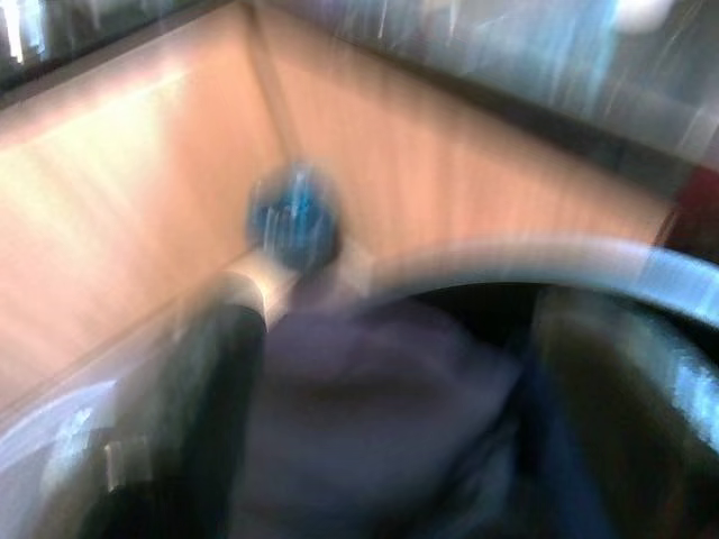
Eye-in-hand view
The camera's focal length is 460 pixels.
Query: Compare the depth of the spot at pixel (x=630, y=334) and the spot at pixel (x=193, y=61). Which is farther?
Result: The spot at pixel (x=193, y=61).
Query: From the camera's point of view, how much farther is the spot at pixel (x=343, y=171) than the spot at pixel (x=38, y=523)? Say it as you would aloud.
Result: Eighty-nine centimetres.
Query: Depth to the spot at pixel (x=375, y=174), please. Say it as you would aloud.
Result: Ninety centimetres.
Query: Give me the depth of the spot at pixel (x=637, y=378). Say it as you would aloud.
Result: Seven centimetres.
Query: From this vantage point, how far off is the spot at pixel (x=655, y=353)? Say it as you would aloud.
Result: Seven centimetres.
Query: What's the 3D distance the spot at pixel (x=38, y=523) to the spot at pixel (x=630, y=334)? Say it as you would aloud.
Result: Ten centimetres.
